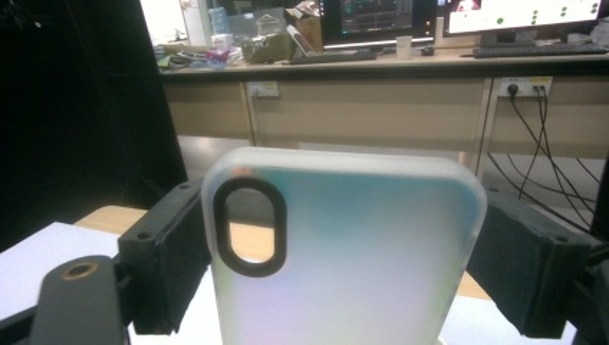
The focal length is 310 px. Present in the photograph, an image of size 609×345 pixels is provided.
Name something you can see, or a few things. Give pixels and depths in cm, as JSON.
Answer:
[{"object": "translucent white phone case", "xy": [338, 252], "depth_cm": 8.1}]

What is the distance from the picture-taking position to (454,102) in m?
1.447

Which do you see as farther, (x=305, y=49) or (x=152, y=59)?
(x=305, y=49)

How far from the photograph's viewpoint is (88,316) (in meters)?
0.051

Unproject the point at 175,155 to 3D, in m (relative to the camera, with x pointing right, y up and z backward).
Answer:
(-0.612, 0.081, -1.483)

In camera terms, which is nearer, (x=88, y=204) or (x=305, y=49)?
(x=88, y=204)

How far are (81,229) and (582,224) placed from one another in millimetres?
1970

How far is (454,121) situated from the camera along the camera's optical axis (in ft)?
4.898

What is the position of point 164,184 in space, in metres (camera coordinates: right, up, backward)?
(-0.711, -0.060, -1.582)

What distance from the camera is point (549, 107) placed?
1288 mm

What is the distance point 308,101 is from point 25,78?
116.4 centimetres

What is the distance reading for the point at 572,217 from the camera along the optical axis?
1530mm

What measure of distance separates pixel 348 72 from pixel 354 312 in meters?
1.021

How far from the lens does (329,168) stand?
0.236 feet

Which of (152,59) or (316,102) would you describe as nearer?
(152,59)

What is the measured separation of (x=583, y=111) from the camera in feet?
4.133

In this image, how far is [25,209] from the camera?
113.3cm
